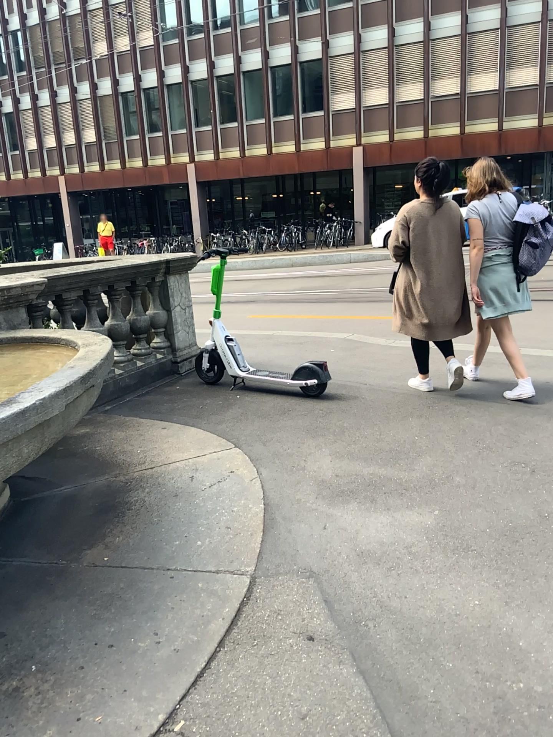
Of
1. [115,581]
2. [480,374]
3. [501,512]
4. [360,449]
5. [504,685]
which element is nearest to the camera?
[504,685]

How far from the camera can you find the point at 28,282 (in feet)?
12.7

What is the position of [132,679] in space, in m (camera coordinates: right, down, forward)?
(-0.45, 1.00, 1.92)

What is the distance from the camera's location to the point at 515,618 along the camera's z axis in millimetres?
2092

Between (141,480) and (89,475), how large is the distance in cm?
33

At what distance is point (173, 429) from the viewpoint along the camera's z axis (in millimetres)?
4082

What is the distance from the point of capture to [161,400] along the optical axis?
467 cm

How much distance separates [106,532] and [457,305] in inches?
112

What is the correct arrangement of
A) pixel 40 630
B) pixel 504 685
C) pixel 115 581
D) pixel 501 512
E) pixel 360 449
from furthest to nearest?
1. pixel 360 449
2. pixel 501 512
3. pixel 115 581
4. pixel 40 630
5. pixel 504 685

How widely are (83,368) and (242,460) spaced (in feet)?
3.96

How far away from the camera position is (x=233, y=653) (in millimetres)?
2016

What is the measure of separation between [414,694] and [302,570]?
72 cm

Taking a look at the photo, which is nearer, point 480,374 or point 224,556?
point 224,556

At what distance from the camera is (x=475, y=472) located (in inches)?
125

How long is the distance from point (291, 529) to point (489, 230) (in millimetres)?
2656

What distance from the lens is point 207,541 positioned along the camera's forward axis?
269 cm

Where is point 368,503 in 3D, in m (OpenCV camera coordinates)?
(0.45, 0.69, 2.93)

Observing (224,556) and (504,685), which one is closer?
(504,685)

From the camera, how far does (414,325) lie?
4.45 metres

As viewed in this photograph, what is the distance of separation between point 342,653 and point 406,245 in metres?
2.98

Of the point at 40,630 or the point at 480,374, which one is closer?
the point at 40,630

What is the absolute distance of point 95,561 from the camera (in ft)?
8.44

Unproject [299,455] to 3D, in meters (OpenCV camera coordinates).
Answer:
(0.14, 0.55, 3.56)
